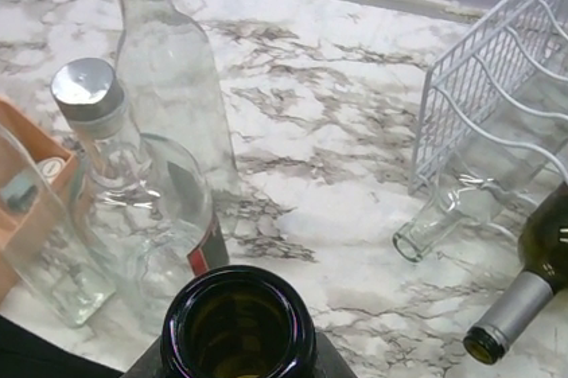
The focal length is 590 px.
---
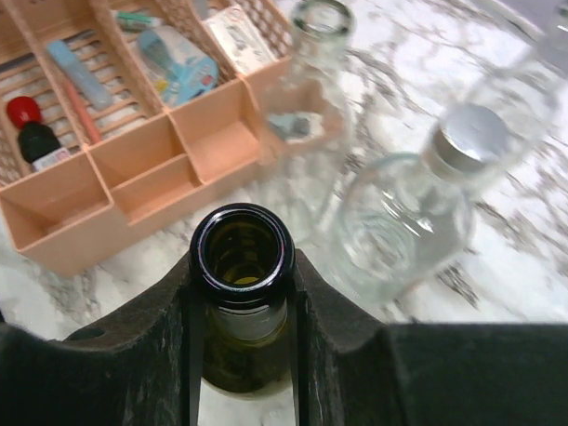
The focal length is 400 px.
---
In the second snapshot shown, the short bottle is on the right.
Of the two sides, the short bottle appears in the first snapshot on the left.
